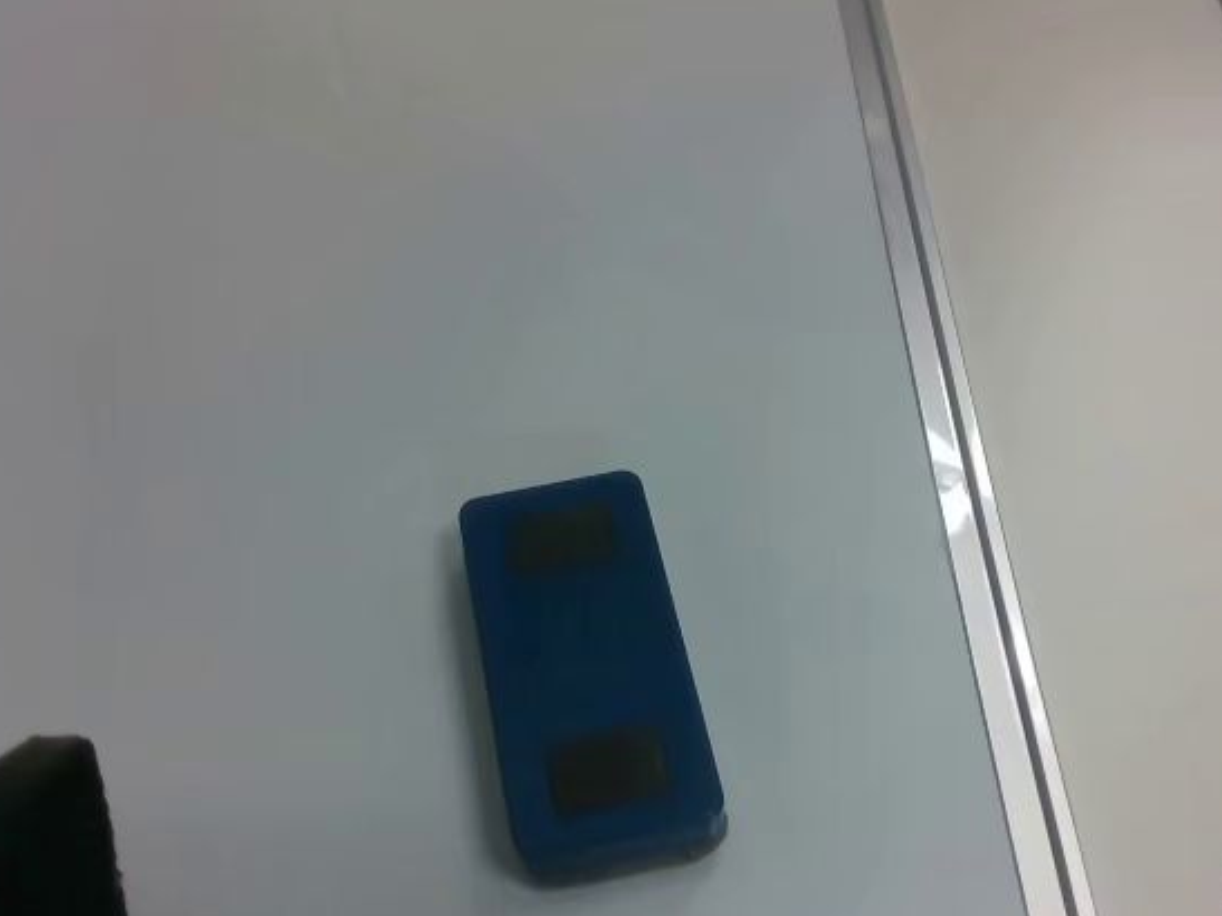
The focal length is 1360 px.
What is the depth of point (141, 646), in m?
0.395
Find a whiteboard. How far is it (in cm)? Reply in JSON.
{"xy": [338, 269], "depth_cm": 47.3}
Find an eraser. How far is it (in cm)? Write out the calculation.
Pixel: (586, 675)
Opposite edges: (487, 698), (687, 659)
Span in the image = sqrt((687 - 487)**2 + (698 - 659)**2) = 204 px
Physical span ~ 5.4 cm
Depth = focal length * physical span / span in the image = 1360 * 5.4 / 204 = 36.0 cm
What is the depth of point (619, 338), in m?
0.461
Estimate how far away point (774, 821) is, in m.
0.369
